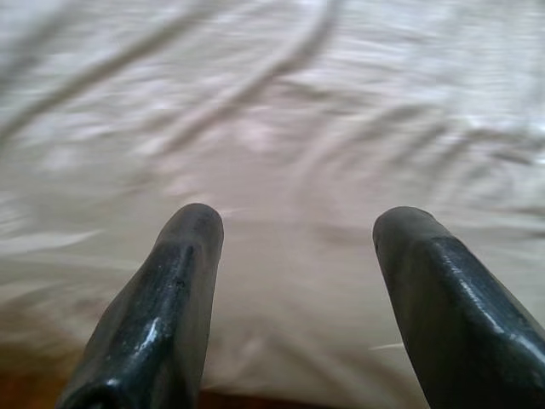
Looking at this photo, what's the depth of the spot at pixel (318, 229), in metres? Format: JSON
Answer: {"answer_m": 0.321}
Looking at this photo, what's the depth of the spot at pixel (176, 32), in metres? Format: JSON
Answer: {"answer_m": 0.368}
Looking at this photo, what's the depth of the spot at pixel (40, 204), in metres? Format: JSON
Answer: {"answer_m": 0.294}
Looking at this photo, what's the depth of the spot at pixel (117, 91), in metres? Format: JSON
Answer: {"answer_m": 0.336}
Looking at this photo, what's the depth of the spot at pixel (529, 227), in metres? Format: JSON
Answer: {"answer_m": 0.347}
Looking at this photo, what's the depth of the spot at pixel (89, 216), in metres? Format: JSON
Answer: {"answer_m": 0.297}
